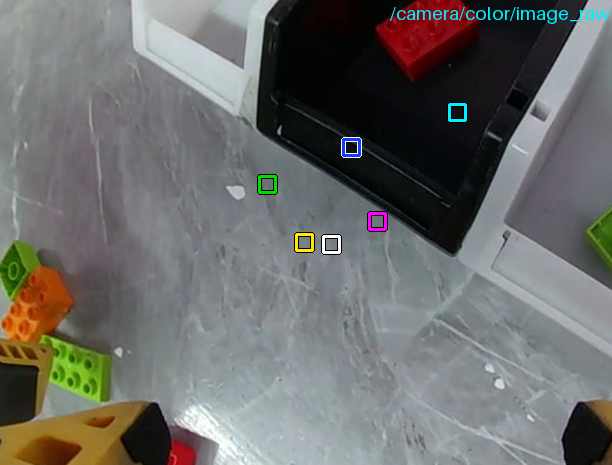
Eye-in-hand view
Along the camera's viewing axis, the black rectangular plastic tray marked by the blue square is 0.225 m out.
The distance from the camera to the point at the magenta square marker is 0.259 m.
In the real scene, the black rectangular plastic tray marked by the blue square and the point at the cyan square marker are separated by 0.069 m, point to point.
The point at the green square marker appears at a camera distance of 0.285 m.
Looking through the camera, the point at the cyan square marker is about 0.252 m away.
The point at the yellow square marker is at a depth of 0.271 m.
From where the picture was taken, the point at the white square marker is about 0.265 m away.
